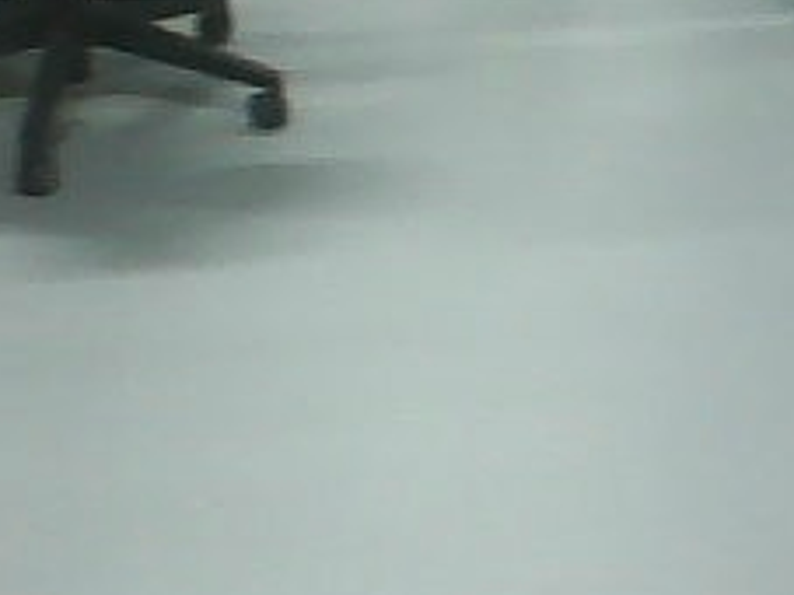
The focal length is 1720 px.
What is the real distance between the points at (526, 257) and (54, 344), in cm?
59.6
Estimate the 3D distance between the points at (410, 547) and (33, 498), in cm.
37.2
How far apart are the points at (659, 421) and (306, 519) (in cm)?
38.7
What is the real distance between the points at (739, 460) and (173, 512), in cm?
55.1
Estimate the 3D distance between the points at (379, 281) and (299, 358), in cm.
21.0
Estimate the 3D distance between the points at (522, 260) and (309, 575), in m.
0.690
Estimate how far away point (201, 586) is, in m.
1.525
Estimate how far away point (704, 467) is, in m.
1.699
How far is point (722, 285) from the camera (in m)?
2.028
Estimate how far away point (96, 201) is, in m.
2.312
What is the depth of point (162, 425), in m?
1.770
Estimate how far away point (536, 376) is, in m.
1.861
